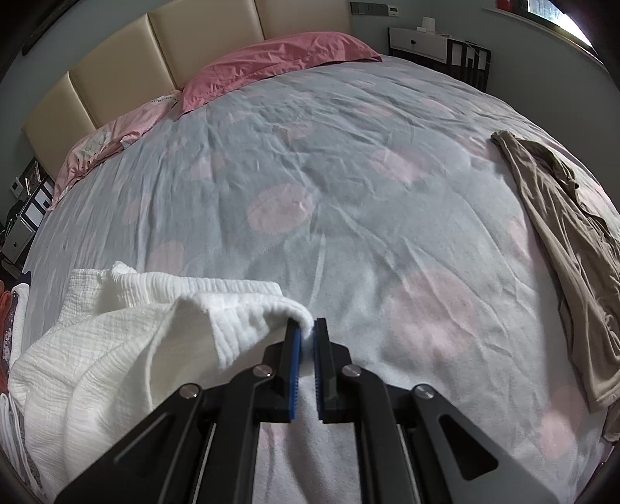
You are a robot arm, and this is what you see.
Give a pixel on the bed cover, and its distance along the optical axis in millimeters. (310,163), 279 mm
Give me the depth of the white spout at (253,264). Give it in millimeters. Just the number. no white spout in view
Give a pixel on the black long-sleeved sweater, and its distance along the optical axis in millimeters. not found
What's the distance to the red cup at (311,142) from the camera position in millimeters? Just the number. red cup not found
